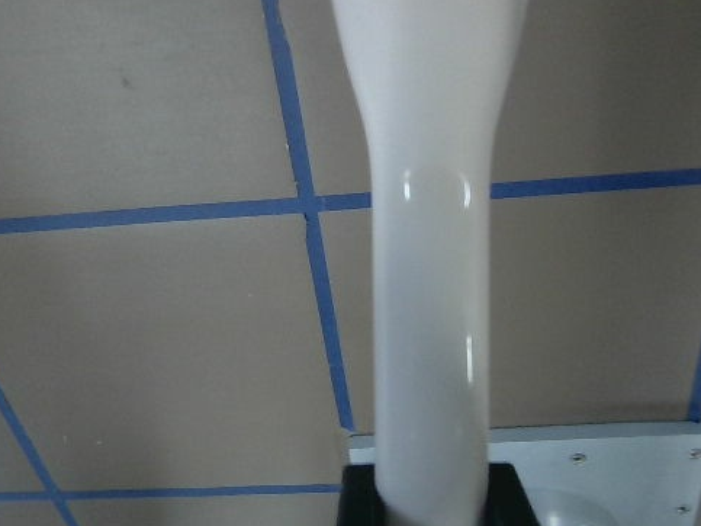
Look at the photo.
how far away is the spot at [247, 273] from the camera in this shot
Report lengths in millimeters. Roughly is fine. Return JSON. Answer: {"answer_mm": 407}
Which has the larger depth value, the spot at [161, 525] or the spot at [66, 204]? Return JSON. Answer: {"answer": "spot at [161, 525]"}
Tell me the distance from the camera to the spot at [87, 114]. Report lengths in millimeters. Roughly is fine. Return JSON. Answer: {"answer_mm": 357}
